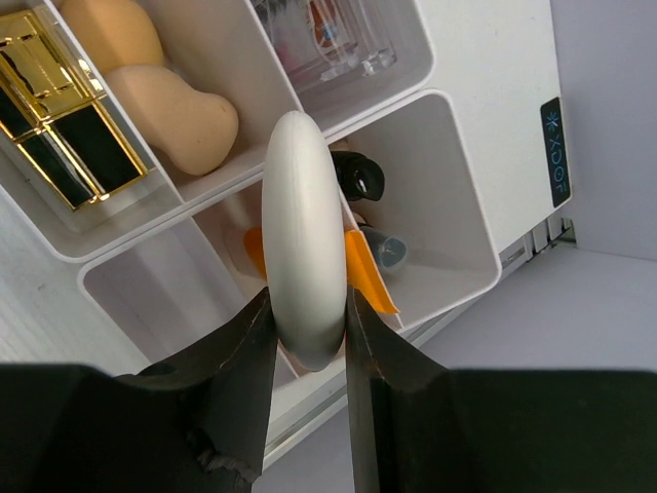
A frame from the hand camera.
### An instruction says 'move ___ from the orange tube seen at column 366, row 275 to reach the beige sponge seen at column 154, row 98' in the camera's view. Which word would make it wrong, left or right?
Right.

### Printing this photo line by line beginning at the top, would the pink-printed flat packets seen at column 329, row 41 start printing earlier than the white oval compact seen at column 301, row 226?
Yes.

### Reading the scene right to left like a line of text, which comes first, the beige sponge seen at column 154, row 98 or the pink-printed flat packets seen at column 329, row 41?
The pink-printed flat packets.

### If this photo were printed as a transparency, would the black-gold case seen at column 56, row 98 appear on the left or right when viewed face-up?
Left.

